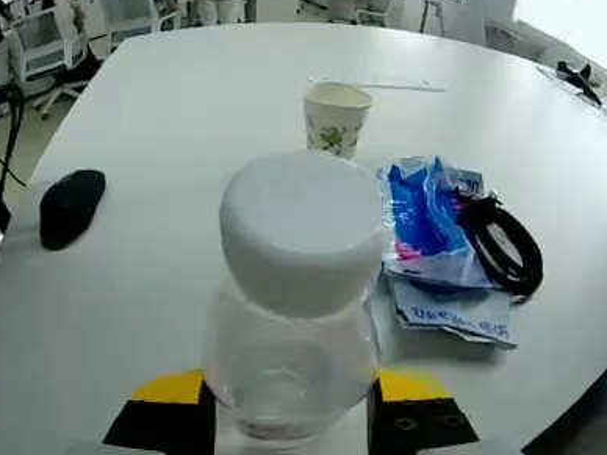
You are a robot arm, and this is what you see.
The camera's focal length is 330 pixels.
Query: Can you tell me whether the black mouse at 68,207 or the white cap at 301,214 is smaller in real life?
Result: the white cap
Query: The white cap at 301,214 stays put; if you carried the black mouse at 68,207 there, would you move it right or left across the image?
Result: right
Query: Which horizontal direction does the bottle at 293,346 take toward the black mouse at 68,207 in this image, right or left?
Result: left
Query: If the white cap at 301,214 were slid to the bottle at 293,346, which way would it move in the image, down or up?
Result: down
Query: Taking the black mouse at 68,207 as the fixed target, in which direction, right or left, must the paper cup at 335,108 travel within the frame?
Result: left
Query: Picture-wise, is the white cap at 301,214 up or down from the paper cup at 335,108?
Result: down
Query: Up or down in the image: which way must the black mouse at 68,207 move to reach the paper cup at 335,108?
Result: up
